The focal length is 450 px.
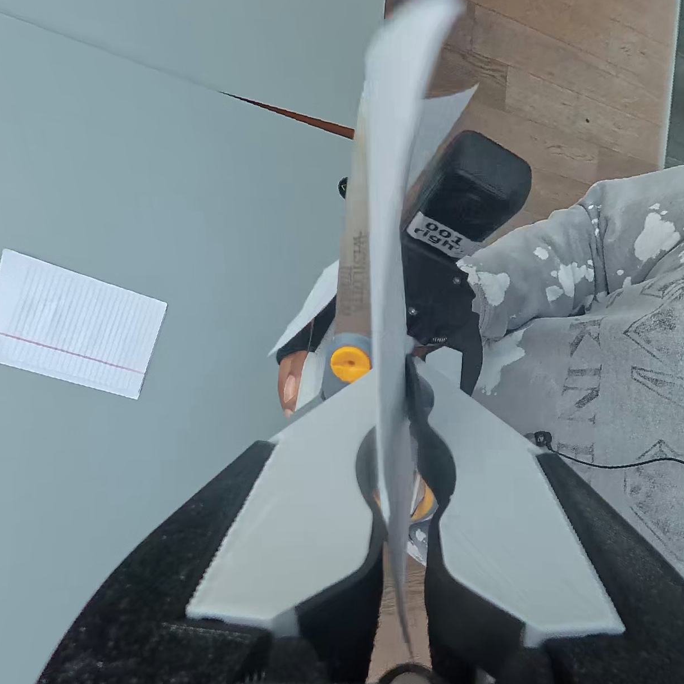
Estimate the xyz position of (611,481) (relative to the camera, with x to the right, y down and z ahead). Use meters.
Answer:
(0.179, 0.093, 0.267)

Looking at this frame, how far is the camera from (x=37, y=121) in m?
0.668

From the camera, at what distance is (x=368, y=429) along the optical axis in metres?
0.101

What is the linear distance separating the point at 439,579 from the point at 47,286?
2.301 ft

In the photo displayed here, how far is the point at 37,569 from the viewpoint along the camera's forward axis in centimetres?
60.5

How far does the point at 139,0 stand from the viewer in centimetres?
72.4

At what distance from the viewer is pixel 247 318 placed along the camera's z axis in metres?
0.700

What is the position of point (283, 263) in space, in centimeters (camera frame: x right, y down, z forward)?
(-7.9, -10.9, 72.2)

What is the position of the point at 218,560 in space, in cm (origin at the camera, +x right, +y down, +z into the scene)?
(-1.9, 3.5, 7.1)

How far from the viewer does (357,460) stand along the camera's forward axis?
0.093m

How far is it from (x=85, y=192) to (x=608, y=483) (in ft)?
2.287

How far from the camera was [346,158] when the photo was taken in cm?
76.0

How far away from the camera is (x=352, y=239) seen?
0.573 ft

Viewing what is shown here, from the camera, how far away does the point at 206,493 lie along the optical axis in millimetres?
85

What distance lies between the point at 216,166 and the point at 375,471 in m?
0.691
